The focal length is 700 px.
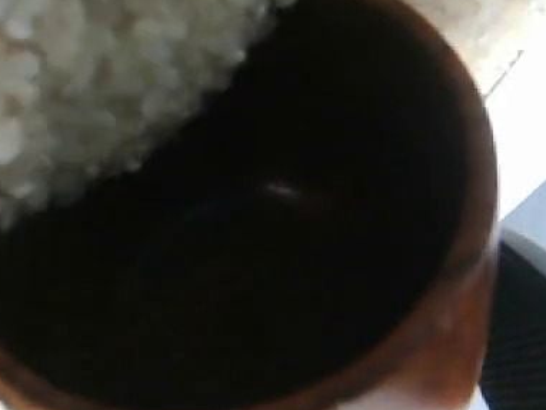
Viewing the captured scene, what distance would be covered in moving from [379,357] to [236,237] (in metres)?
0.068

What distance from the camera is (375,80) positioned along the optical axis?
108 mm

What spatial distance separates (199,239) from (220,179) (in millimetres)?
12

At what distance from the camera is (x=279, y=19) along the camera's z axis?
109 mm

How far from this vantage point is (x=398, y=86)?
0.343 ft

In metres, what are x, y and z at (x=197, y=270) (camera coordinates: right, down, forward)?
(-0.014, 0.012, 0.136)

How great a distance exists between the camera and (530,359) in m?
0.100

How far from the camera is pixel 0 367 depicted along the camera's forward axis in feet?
0.254

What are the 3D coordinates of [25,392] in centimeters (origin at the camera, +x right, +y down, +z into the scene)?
(-2.6, 1.9, 7.5)

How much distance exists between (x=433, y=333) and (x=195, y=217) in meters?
0.073

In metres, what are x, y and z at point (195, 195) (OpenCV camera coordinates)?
(-0.015, -0.002, 0.138)

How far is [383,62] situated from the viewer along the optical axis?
4.11 inches

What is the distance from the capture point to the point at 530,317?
0.098 metres

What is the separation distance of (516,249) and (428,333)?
0.031m

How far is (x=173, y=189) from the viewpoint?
0.133m

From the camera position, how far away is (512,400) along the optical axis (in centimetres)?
10.8

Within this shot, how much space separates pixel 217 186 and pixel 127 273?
0.024 metres
